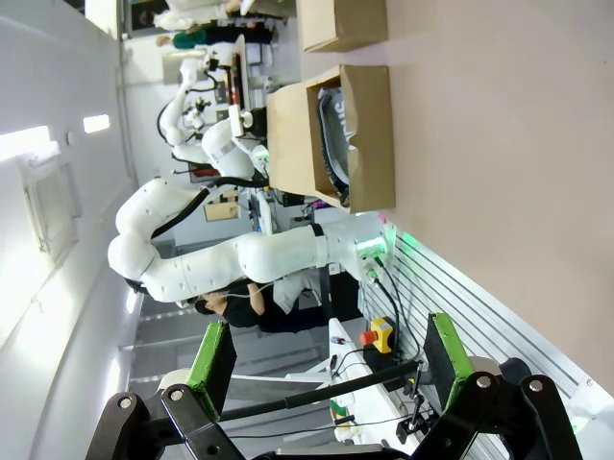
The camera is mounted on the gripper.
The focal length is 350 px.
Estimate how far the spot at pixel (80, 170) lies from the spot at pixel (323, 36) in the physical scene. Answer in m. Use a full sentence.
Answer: The segment joining the spot at pixel (323, 36) and the spot at pixel (80, 170) has a length of 3.59 m.
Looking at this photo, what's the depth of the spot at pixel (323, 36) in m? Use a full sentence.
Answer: The spot at pixel (323, 36) is at a depth of 0.52 m.
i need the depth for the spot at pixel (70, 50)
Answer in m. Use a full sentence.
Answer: The range from the camera to the spot at pixel (70, 50) is 2.83 m.
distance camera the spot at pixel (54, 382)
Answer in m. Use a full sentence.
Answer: Looking through the camera, the spot at pixel (54, 382) is about 1.94 m away.
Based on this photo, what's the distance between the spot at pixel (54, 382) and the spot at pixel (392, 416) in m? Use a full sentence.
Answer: As the crow flies, the spot at pixel (54, 382) to the spot at pixel (392, 416) is 2.47 m.
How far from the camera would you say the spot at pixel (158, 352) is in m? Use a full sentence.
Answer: The camera is separated from the spot at pixel (158, 352) by 3.67 m.
